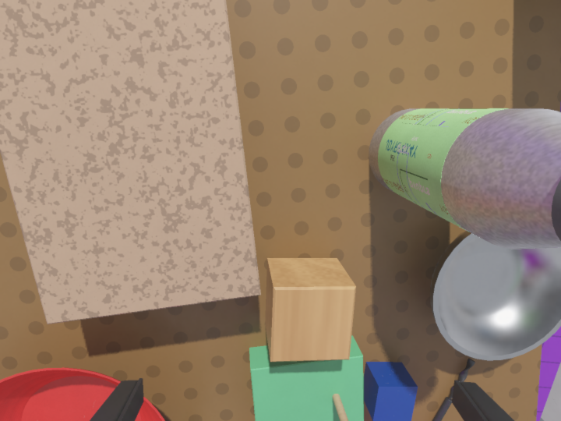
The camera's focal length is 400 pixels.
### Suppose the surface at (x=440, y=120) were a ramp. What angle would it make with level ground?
90°

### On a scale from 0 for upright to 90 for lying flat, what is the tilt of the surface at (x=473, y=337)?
29°

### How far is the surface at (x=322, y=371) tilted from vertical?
90°

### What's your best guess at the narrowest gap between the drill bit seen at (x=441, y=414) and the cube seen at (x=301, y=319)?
9.5 centimetres

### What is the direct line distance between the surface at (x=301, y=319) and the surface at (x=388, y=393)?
8.2 centimetres

